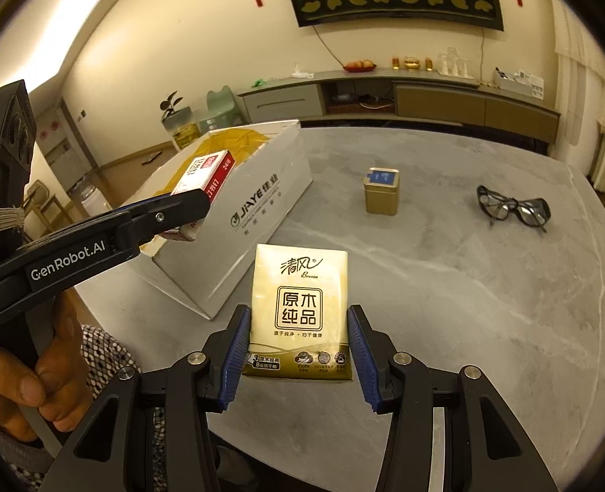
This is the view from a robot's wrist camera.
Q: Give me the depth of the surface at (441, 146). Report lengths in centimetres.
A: 45.0 centimetres.
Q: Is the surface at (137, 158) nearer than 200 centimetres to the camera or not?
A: No
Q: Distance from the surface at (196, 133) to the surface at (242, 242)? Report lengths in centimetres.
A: Straight line: 54.5 centimetres.
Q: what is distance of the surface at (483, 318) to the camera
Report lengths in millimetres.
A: 205 millimetres, roughly.
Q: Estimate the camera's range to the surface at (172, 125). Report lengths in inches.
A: 75.0 inches from the camera.
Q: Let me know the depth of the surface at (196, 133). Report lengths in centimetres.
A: About 64.8 centimetres.
